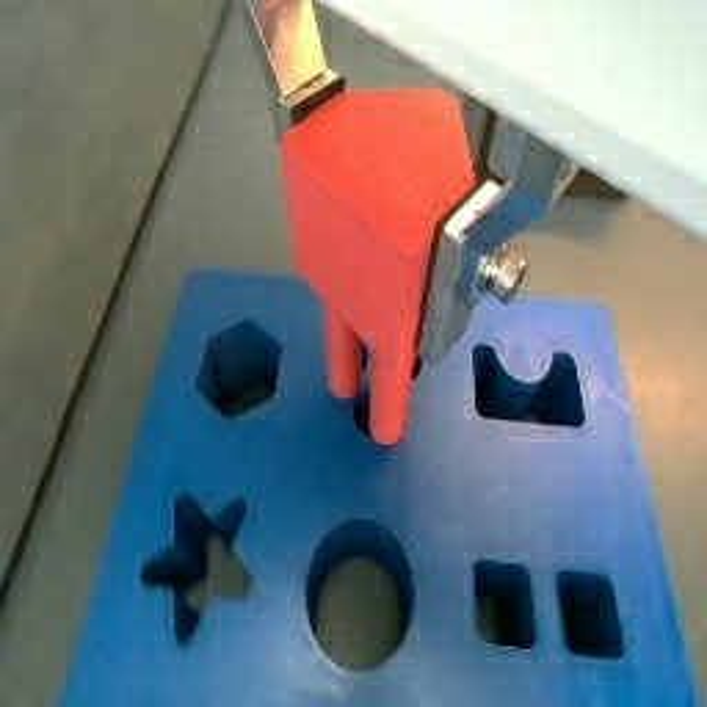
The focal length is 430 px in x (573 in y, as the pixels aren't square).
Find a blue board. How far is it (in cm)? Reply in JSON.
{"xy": [515, 492], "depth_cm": 18.5}
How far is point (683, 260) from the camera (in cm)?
30.4
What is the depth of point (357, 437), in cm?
19.7
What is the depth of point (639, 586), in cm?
16.9
